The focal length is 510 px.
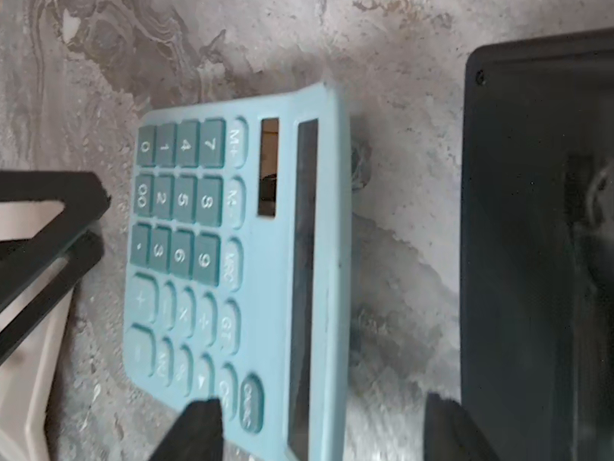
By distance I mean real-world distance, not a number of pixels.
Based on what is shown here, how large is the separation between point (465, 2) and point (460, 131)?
0.041 m

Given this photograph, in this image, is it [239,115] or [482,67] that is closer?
[482,67]

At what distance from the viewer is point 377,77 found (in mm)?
181

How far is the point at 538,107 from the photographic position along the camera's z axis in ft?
0.375

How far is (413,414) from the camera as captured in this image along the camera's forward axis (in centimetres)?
18.2

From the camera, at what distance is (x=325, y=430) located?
0.157 meters

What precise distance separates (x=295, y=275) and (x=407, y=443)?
6.7cm

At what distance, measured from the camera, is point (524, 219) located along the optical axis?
11.8 centimetres

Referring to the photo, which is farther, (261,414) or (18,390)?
(18,390)

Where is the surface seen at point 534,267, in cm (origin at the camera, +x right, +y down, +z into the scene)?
(5.3, 0.7, 11.8)

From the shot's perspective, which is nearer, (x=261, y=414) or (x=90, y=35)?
(x=261, y=414)

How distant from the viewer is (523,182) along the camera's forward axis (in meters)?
0.118

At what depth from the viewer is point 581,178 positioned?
0.107 meters

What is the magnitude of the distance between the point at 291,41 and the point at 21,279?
125mm

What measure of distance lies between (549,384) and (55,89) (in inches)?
12.13

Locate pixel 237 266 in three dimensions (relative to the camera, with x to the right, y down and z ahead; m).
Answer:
(-0.025, 0.010, 0.190)

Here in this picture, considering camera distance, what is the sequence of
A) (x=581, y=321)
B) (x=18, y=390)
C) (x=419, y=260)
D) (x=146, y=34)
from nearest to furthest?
(x=581, y=321) → (x=419, y=260) → (x=146, y=34) → (x=18, y=390)

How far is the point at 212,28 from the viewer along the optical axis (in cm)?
23.1

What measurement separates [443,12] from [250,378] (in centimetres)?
13.6

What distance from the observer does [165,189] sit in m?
0.223

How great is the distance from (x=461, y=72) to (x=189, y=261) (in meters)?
0.125

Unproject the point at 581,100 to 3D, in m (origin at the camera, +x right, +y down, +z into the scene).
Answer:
(0.060, -0.027, 0.106)

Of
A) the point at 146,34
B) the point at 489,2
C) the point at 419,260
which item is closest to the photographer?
the point at 489,2
